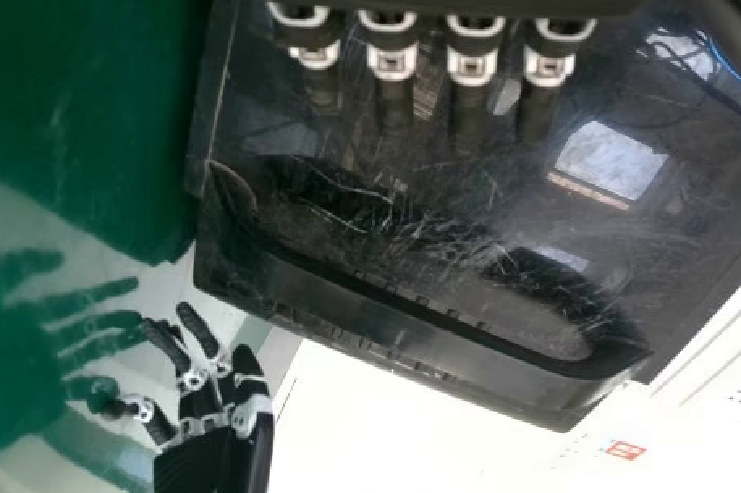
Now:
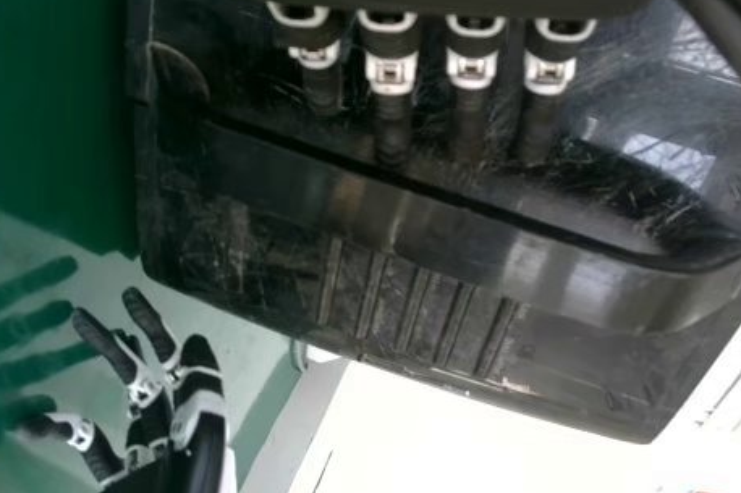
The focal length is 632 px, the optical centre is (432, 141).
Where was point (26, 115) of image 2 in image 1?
[114, 191]
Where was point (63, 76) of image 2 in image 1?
[140, 156]
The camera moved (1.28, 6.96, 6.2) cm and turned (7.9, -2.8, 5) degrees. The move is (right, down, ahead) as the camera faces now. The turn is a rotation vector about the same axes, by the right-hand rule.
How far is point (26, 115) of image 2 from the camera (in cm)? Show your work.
Same point in image 1: (114, 191)
Lens distortion: too large to triangulate
Estimated depth ~ 16.7 cm
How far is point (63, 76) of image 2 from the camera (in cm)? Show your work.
Same point in image 1: (140, 156)
Lens distortion: too large to triangulate
Estimated depth ~ 17.8 cm
